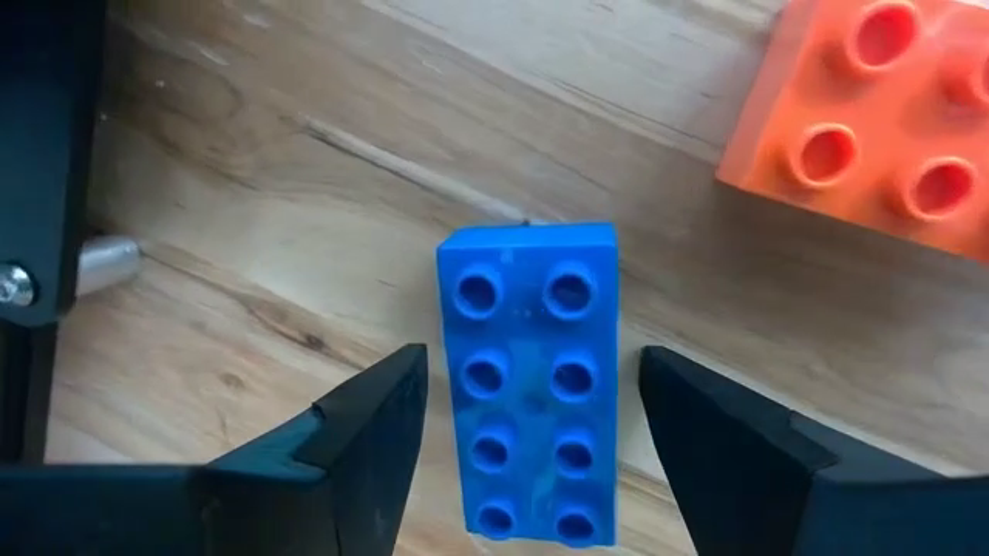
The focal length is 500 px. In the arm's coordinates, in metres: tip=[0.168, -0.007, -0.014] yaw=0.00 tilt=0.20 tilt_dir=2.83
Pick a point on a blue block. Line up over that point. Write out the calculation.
Blue block: pixel (527, 275)
Where the gripper would land: (544, 369)
Offset right in the image: about -0.002 m
Offset up in the image: about 0.026 m
Image right, in the arm's axes = (cos(yaw), sin(yaw)) = (cos(0.00), sin(0.00)) = (1.000, 0.000)
Image up, in the arm's axes = (-sin(yaw), cos(yaw)) = (0.000, 1.000)
Move = offset right * image right + offset up * image up = -0.002 * (1.000, 0.000) + 0.026 * (0.000, 1.000) = (-0.002, 0.026) m
Goal = tip + move = (0.168, -0.007) + (-0.002, 0.026) = (0.166, 0.019) m
Distance to move = sqrt((-0.002)^2 + 0.026^2) = 0.026 m
Lined up before moving (within 0.02 m)? 0.026 >= 0.02, so no
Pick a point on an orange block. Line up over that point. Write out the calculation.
Orange block: pixel (859, 144)
Where the gripper would land: (544, 369)
Offset right in the image: about 0.045 m
Offset up in the image: about 0.048 m
Image right, in the arm's axes = (cos(yaw), sin(yaw)) = (cos(0.00), sin(0.00)) = (1.000, 0.000)
Image up, in the arm's axes = (-sin(yaw), cos(yaw)) = (0.000, 1.000)
Move = offset right * image right + offset up * image up = 0.045 * (1.000, 0.000) + 0.048 * (0.000, 1.000) = (0.045, 0.048) m
Goal = tip + move = (0.168, -0.007) + (0.045, 0.048) = (0.213, 0.041) m
Distance to move = sqrt(0.045^2 + 0.048^2) = 0.066 m
Lined up before moving (within 0.02 m)? 0.066 >= 0.02, so no
